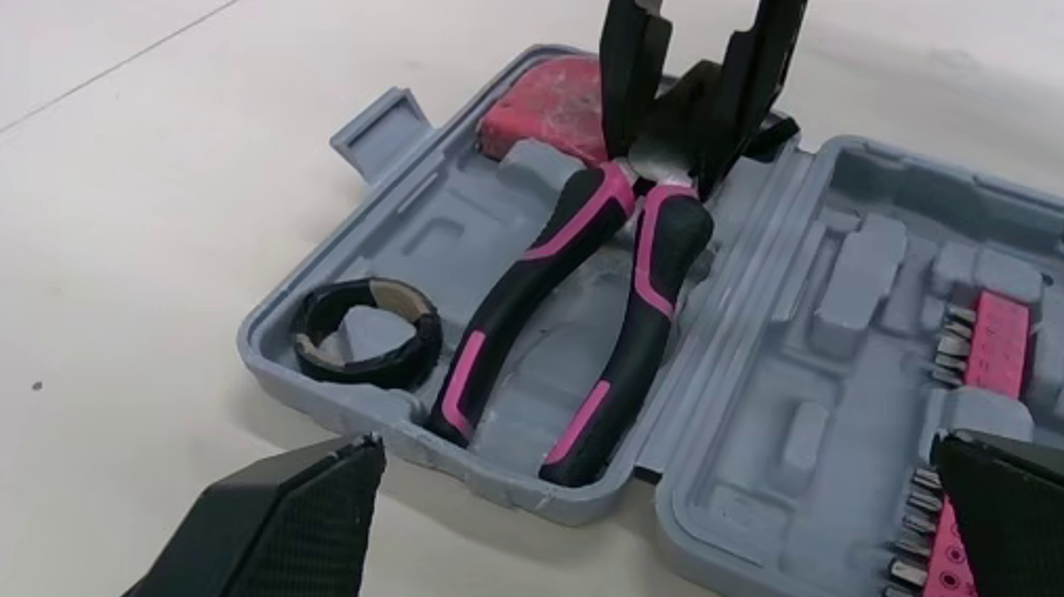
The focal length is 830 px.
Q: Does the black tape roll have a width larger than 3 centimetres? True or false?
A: True
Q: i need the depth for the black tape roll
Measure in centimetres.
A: 23.3
